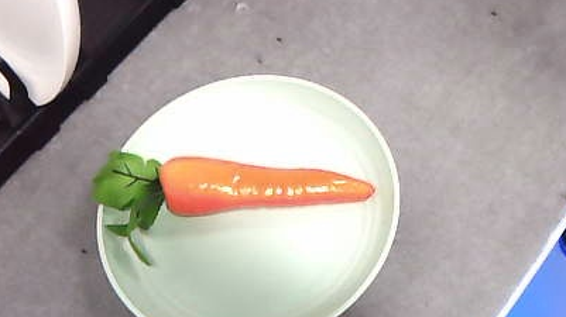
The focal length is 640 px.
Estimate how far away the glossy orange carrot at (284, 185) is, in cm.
42.0
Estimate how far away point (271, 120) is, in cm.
45.2
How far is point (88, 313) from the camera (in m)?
0.43
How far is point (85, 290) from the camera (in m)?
0.43
